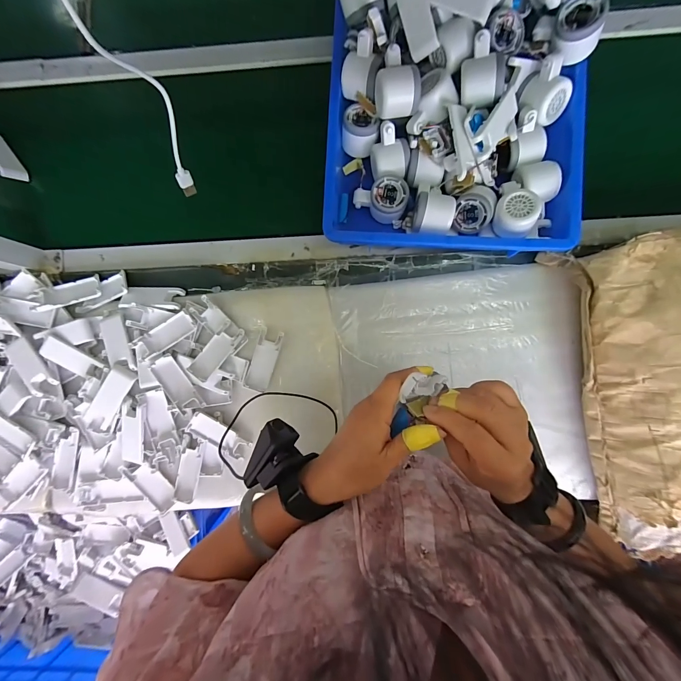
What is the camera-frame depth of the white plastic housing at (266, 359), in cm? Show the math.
Opposite edges: (280, 333), (260, 391)
Actual size parallel to the image plane ≈ 10.1 cm
Size in the image = √((280 − 260)² + (391 − 333)²) = 61 px
Focal length ≈ 330 px
Distance from the camera = focal length × actual size ÷ size in the image = 330 × 10.1 ÷ 61 = 54.6 cm
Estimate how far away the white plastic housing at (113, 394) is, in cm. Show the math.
Opposite edges: (126, 368), (92, 430)
Actual size parallel to the image plane ≈ 11.0 cm
Size in the image = √((126 − 92)² + (430 − 368)²) = 71 px
Distance from the camera = focal length × actual size ÷ size in the image = 330 × 11.0 ÷ 71 = 51.1 cm
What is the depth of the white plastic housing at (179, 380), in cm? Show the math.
Opposite edges: (160, 357), (193, 408)
Actual size parallel to the image plane ≈ 9.8 cm
Size in the image = √((193 − 160)² + (408 − 357)²) = 61 px
Distance from the camera = focal length × actual size ÷ size in the image = 330 × 9.8 ÷ 61 = 53.0 cm
